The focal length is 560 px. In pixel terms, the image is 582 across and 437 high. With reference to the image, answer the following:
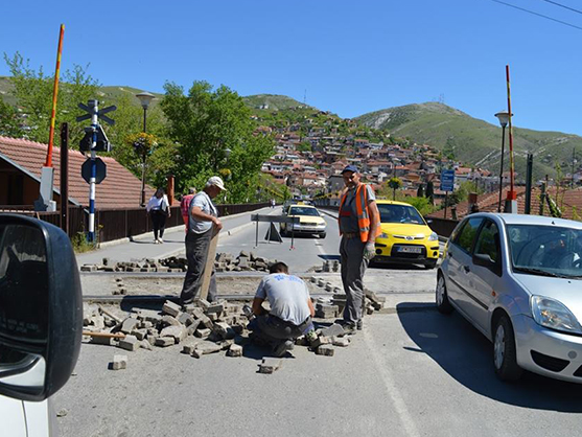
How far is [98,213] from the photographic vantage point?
1713 centimetres

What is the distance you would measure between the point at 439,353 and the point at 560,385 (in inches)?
53.1

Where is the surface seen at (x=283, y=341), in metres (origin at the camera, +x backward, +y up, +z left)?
(-6.10, -1.33, 0.08)

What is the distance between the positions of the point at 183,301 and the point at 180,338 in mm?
1380

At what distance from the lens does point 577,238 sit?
6.32 m

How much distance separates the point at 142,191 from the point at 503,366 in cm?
2290

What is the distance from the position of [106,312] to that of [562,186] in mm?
19002

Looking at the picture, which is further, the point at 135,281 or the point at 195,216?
the point at 135,281

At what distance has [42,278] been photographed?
1.54 m

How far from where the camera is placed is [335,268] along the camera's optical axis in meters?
12.5

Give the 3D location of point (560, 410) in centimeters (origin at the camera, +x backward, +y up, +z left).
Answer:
(-466, -160, -225)

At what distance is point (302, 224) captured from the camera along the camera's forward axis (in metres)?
24.9

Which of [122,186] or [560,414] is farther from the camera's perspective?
[122,186]

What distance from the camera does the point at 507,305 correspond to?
17.8 ft

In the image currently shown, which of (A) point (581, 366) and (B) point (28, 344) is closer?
(B) point (28, 344)

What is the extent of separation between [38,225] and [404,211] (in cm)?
1387

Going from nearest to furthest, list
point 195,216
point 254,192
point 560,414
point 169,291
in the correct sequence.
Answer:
point 560,414
point 195,216
point 169,291
point 254,192

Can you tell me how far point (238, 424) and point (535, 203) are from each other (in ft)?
92.0

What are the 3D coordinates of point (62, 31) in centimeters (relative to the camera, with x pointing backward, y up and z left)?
(-1318, 432, 529)

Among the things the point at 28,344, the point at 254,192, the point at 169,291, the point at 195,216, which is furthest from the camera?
the point at 254,192

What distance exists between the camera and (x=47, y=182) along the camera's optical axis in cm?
1183

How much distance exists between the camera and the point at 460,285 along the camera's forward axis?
728 centimetres

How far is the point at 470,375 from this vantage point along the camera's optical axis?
5.57m
